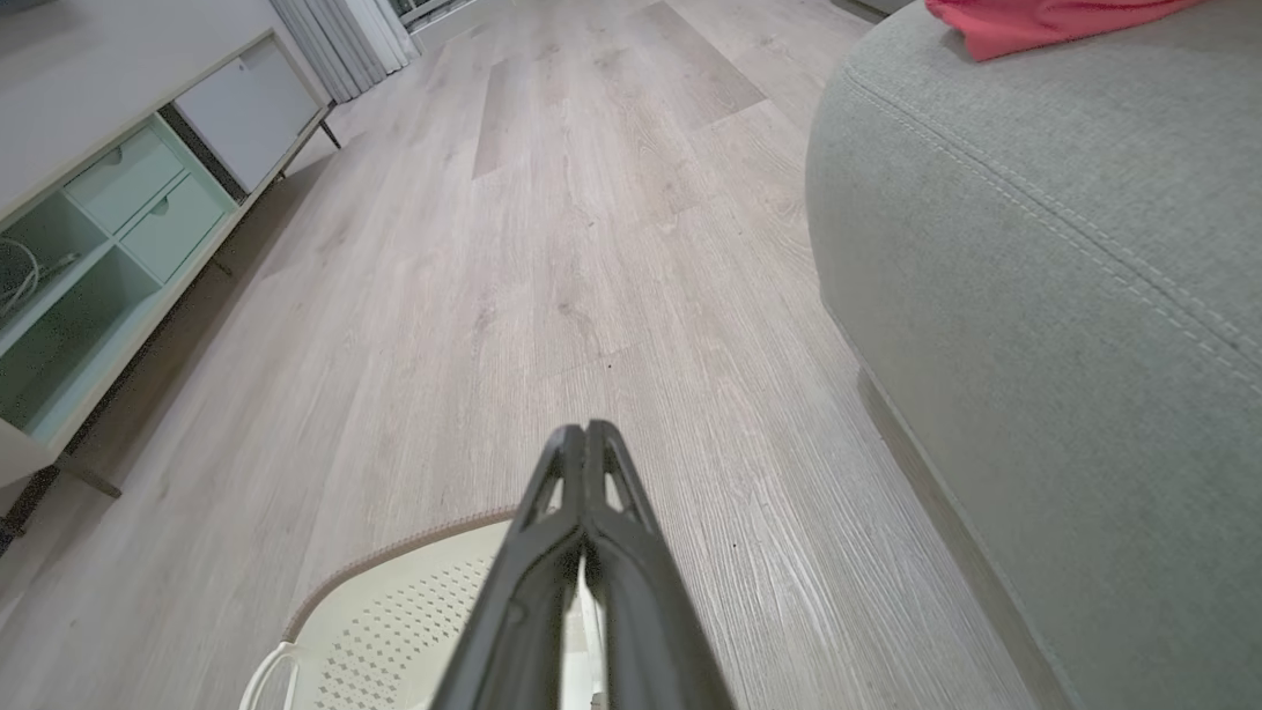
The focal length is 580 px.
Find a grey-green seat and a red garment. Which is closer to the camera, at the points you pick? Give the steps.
Grey-green seat: at (1068, 190), depth ≈ 24.2 cm
Red garment: at (1021, 2), depth ≈ 28.5 cm
Depths: 24.2 < 28.5
Closer to the camera: grey-green seat
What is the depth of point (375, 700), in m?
0.56
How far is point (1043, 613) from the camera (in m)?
0.30
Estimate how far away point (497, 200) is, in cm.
146.1
